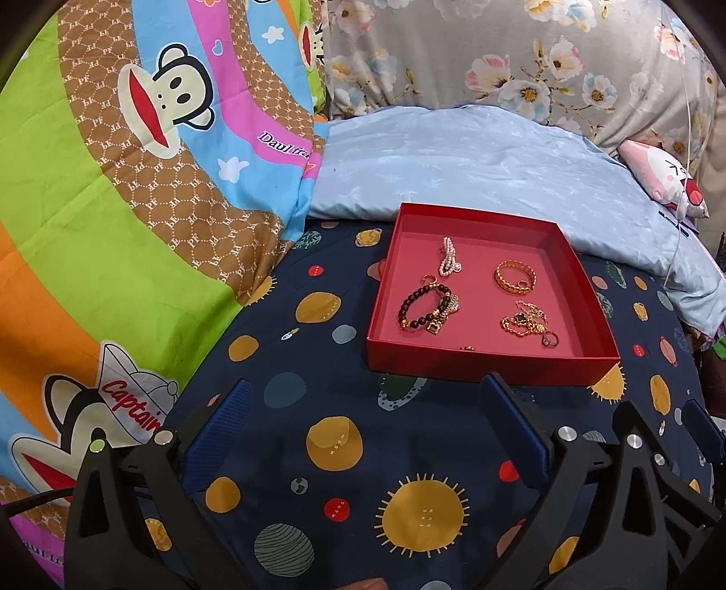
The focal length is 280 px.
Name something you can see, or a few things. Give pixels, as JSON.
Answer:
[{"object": "pearl bracelet", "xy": [449, 257]}, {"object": "gold bangle", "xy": [514, 276]}, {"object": "colourful monkey-print quilt", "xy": [114, 204]}, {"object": "dark bead bracelet", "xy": [420, 307]}, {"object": "silver ring", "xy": [550, 339]}, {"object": "floral cushion", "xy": [499, 59]}]

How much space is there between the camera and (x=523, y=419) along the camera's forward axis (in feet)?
0.233

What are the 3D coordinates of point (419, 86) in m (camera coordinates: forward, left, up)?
(0.848, -0.215, 0.812)

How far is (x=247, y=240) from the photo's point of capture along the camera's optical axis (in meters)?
0.347

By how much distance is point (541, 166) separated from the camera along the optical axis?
553mm

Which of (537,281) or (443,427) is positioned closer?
(443,427)

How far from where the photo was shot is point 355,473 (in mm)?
183

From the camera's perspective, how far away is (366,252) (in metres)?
0.380

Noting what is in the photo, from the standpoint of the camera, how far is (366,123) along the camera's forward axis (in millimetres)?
788

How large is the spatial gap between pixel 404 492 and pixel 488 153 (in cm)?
71.8

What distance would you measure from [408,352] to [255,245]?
25.9 centimetres

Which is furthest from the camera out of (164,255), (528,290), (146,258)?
(528,290)

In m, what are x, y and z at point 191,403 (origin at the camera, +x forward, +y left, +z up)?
(0.226, 0.173, -0.109)

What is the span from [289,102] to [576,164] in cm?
85.4

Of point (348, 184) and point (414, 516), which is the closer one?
point (414, 516)

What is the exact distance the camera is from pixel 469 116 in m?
0.836

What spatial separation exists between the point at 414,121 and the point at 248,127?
0.597m

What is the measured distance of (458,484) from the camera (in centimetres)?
16.9
